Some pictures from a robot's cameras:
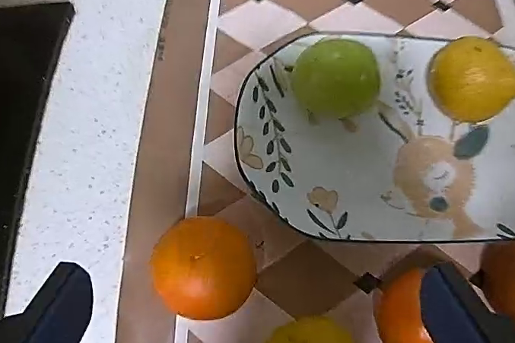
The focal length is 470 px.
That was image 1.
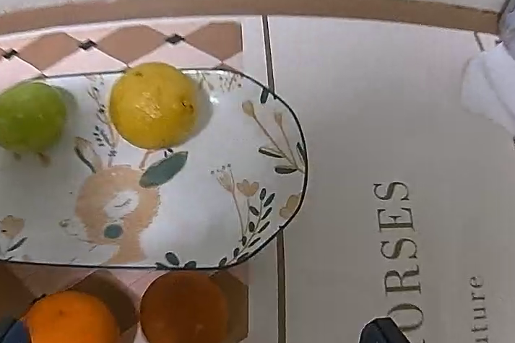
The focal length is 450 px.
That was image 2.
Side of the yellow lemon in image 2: left.
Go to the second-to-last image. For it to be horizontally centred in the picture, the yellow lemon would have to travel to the left.
